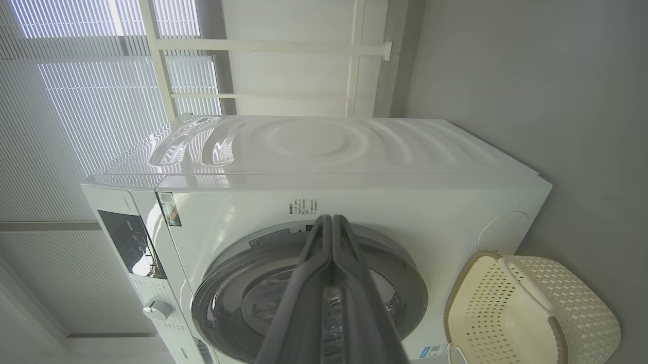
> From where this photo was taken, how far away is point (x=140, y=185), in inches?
15.2in
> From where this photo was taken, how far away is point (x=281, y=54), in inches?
47.9in
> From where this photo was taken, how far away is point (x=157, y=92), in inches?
50.6in
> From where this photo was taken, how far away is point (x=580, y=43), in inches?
16.8in
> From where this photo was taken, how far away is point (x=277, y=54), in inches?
47.8in
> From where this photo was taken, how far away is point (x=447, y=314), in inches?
22.7in
